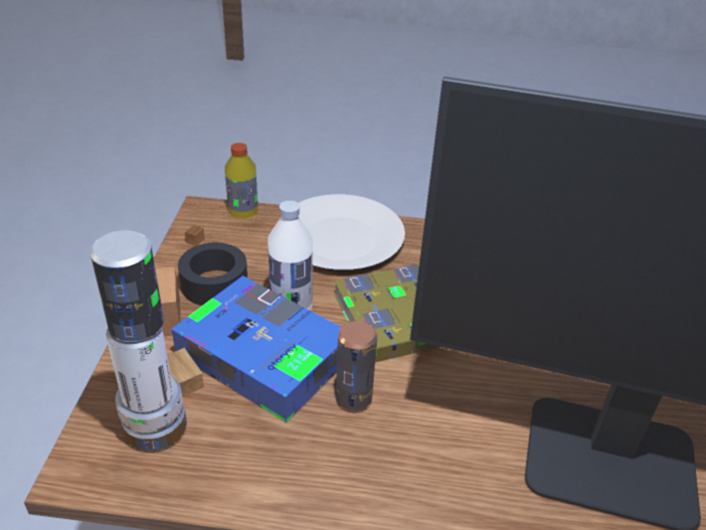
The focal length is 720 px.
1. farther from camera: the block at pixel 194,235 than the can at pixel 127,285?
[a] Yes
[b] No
[a]
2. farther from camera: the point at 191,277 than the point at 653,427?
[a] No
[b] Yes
[b]
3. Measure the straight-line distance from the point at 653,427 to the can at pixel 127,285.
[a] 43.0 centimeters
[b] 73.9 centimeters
[b]
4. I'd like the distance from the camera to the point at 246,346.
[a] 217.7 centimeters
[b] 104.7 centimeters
[b]
